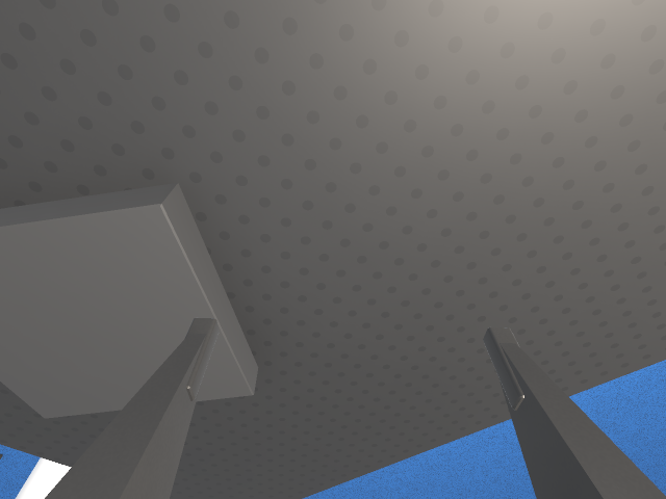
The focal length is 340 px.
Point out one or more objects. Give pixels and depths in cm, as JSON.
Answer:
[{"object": "box", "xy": [109, 300], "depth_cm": 18.3}]

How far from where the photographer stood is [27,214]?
16.3 cm

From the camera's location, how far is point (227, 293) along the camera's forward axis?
0.21 m

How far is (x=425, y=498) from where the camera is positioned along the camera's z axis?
1.98 metres

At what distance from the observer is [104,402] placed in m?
0.24

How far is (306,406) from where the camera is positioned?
29.1 centimetres

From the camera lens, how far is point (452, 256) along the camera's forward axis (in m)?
0.20

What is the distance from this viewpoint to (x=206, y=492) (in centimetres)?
38.4

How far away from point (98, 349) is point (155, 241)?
3.74 inches

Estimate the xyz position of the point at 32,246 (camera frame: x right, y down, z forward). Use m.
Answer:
(-0.141, -0.001, 0.162)

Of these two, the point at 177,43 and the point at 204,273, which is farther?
the point at 204,273

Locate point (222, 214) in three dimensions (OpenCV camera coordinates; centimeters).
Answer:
(-5.9, -1.8, 18.2)

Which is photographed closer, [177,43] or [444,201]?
[177,43]

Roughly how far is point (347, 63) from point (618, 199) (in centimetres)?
16.1

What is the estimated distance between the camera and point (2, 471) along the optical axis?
5.300 feet

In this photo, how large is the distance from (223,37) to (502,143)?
13.2 centimetres

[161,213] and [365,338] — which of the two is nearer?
[161,213]
